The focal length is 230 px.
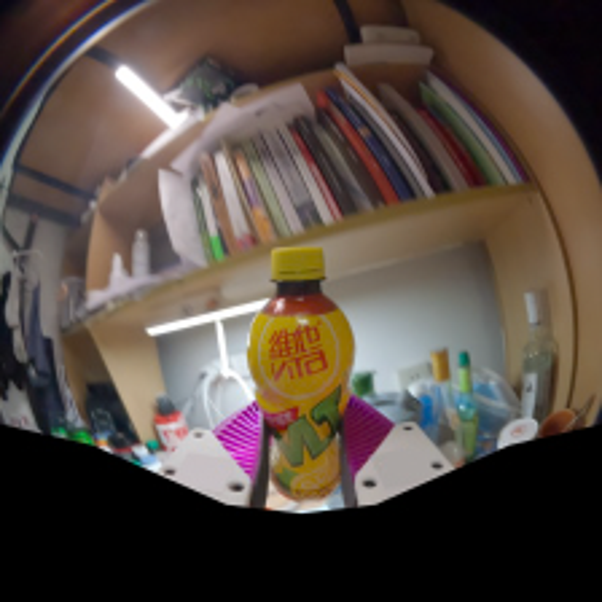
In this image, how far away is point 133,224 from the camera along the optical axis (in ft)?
2.00

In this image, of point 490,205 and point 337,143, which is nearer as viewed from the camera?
point 490,205

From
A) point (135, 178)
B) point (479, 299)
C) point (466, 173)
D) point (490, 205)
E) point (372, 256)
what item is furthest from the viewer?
point (479, 299)

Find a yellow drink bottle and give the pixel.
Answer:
(299, 377)

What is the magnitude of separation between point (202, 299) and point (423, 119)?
48.4 cm

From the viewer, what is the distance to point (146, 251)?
1.801 ft

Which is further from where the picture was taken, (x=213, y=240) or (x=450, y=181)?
(x=213, y=240)

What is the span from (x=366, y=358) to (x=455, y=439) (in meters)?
0.34

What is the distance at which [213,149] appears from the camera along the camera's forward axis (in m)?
0.37

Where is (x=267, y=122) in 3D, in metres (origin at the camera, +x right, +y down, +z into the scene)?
(-0.065, -0.331, 0.340)

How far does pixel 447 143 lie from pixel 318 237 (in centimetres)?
29.7

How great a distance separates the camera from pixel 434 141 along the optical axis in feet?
0.80

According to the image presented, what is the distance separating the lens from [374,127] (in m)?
0.27

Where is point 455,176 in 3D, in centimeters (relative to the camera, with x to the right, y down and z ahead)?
(21.2, -17.1, 23.7)

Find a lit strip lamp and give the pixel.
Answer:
(194, 321)

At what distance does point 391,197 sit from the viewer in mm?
273

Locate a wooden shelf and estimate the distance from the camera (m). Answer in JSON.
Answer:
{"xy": [350, 229], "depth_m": 0.258}

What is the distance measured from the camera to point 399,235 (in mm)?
305

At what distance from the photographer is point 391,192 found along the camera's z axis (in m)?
0.27

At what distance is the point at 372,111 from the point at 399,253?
269mm
